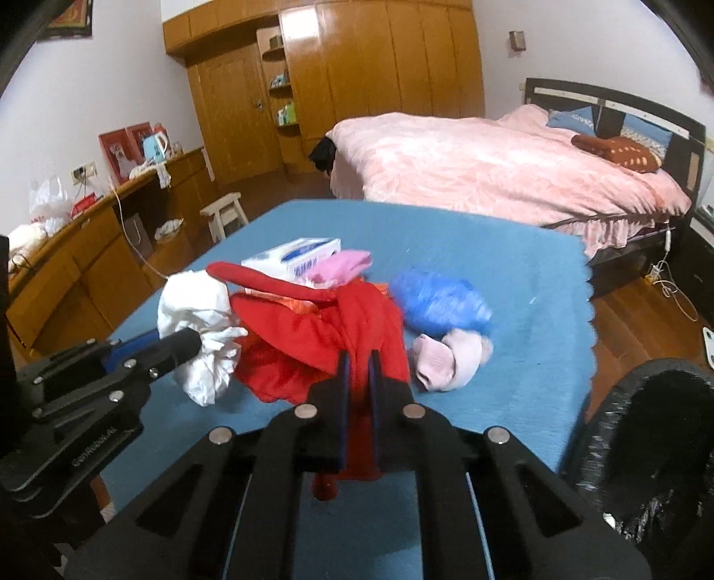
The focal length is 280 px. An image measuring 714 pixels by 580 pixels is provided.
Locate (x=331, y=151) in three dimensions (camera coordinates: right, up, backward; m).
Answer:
(-0.169, 0.883, -1.545)

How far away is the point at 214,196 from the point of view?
2.019 m

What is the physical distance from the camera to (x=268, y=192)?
8.124ft

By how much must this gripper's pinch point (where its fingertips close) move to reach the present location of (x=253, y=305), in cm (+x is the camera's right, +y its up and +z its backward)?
(-6.2, 2.9, -2.1)

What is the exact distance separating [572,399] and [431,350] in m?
0.133

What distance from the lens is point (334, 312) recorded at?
0.149 metres

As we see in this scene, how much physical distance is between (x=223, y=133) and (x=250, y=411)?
374.2 centimetres

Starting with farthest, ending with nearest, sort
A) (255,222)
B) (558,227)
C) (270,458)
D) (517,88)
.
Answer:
1. (517,88)
2. (558,227)
3. (255,222)
4. (270,458)

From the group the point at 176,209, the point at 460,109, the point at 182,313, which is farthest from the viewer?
the point at 460,109

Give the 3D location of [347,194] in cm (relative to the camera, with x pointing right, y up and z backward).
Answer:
(-4.8, 43.1, -115.2)

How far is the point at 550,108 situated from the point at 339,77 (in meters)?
2.123

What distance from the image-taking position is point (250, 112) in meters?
2.694

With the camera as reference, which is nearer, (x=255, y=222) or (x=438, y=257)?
(x=438, y=257)

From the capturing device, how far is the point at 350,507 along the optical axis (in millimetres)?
134

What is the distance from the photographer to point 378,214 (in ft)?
1.493

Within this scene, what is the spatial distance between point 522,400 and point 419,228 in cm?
29.0

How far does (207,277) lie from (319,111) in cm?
302.2

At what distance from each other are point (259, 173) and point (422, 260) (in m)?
3.560

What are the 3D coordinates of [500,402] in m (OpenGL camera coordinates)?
(0.108, -0.083, -0.175)

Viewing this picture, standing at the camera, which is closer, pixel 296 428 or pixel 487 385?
pixel 296 428

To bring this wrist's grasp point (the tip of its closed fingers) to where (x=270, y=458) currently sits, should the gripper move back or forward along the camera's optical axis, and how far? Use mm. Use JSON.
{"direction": "back", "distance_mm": 71}

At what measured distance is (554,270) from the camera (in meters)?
0.280

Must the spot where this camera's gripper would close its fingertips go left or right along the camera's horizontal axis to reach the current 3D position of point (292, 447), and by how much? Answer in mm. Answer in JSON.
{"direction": "left", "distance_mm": 19}

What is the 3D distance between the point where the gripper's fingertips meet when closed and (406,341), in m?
0.117

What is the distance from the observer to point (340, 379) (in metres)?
0.097

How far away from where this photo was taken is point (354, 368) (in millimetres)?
114

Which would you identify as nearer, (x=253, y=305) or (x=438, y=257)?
(x=253, y=305)
